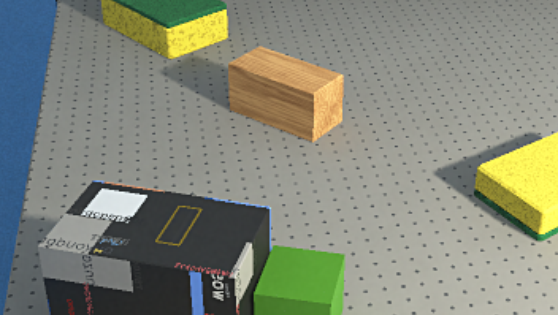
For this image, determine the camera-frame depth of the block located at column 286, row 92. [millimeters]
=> I'd estimate 742 mm.
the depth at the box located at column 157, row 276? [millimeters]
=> Maybe 508 mm.
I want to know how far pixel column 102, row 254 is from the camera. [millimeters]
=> Roughly 512 mm.
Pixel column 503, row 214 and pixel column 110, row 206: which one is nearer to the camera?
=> Looks like pixel column 110, row 206.
